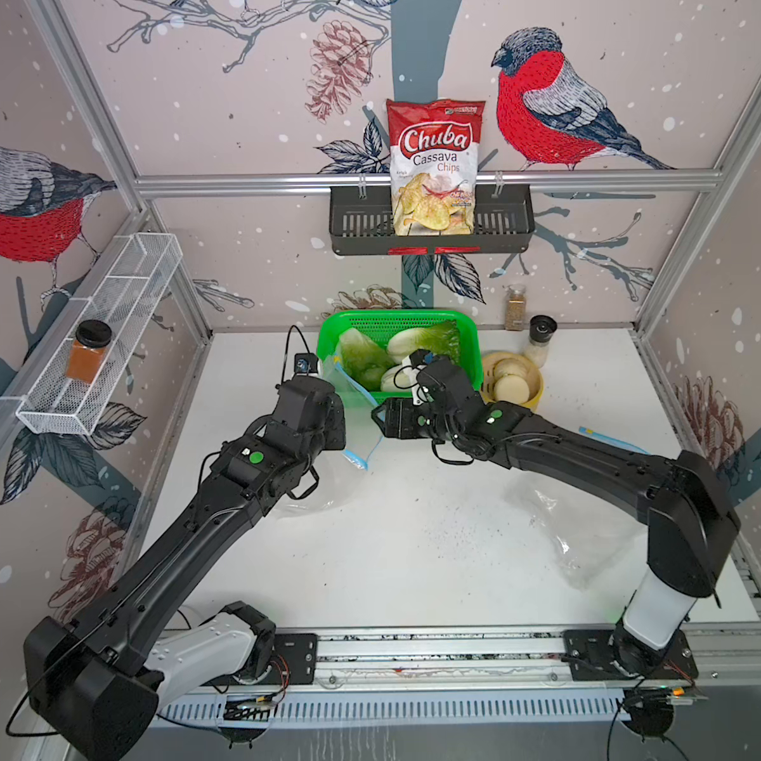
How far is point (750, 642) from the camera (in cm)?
77.6
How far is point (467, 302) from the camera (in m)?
1.240
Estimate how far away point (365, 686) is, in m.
0.727
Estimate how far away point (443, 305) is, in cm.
122.1
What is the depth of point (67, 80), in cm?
78.3
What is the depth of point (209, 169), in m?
0.942
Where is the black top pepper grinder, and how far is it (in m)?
(542, 327), 1.081 m
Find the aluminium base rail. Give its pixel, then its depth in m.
(452, 676), 0.736 m
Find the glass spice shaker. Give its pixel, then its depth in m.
(515, 297), 1.204 m
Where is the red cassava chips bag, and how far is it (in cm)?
(434, 142), 86.4 cm
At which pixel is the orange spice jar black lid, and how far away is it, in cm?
(92, 337), 67.3 cm
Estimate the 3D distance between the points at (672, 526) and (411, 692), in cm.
51.8
